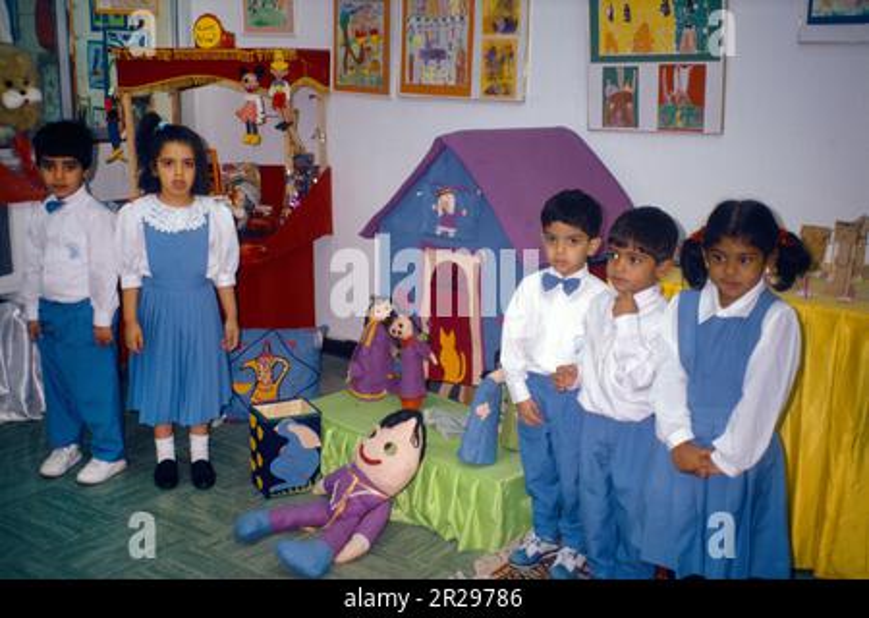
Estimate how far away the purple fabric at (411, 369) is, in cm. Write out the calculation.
Edge pixels: (416, 337), (409, 400)
Real span ≈ 23.5 cm
Span in the image = √((416 − 409)² + (400 − 337)²) = 63 px
Focal length ≈ 860 px
Distance from the camera = focal length × real span ÷ span in the image = 860 × 23.5 ÷ 63 = 320.8 cm
